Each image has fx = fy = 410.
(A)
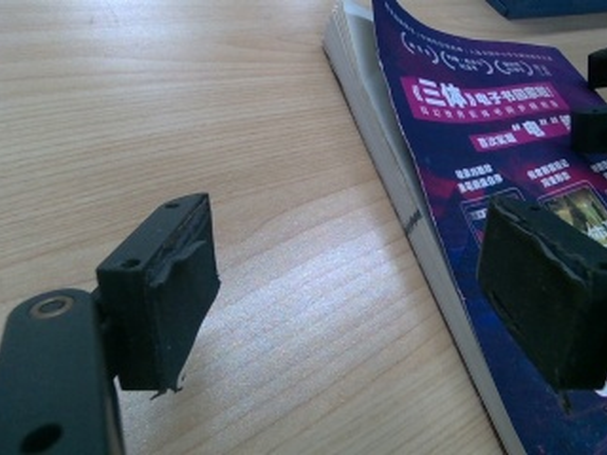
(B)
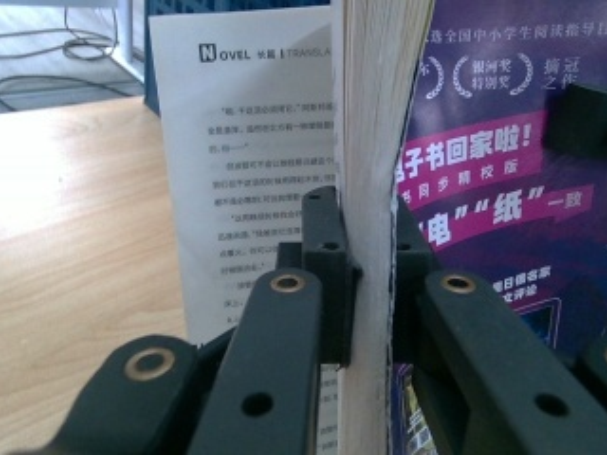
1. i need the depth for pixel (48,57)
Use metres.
1.832 m
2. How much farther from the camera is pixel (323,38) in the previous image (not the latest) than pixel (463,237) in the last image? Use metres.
0.099 m
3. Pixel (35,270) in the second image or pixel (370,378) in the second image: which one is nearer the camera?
Pixel (370,378) in the second image
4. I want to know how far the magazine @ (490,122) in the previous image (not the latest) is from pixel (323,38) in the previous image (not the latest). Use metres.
0.106 m
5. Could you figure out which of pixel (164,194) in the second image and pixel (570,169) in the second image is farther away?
Pixel (164,194) in the second image
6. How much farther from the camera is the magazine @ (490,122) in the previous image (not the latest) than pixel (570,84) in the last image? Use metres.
0.078 m
